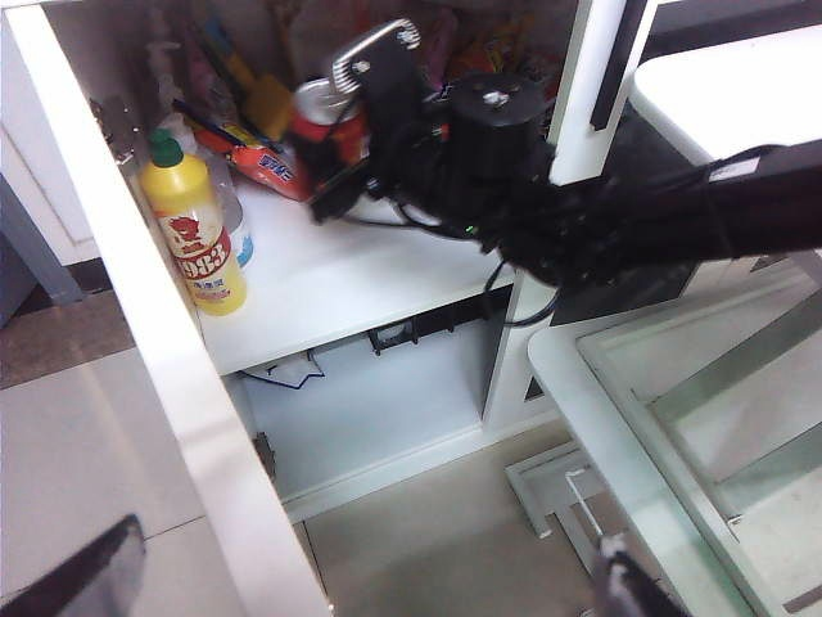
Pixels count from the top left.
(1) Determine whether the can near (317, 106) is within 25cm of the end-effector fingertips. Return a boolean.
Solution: false
